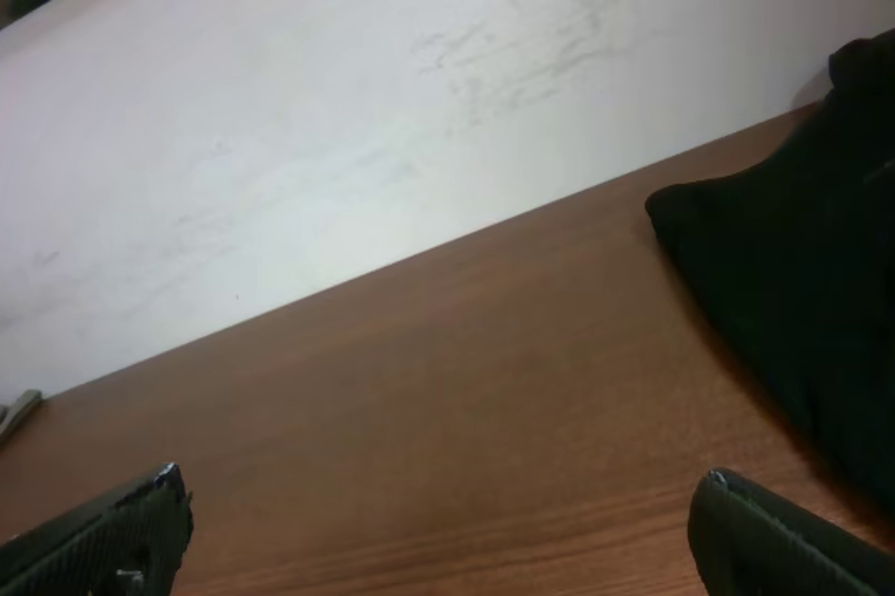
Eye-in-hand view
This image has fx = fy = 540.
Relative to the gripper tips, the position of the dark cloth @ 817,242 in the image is higher.
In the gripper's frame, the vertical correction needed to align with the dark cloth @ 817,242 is 0.042 m down.
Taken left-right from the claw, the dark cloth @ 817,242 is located 0.246 m to the right.
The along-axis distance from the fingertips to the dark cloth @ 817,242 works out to 0.262 m.
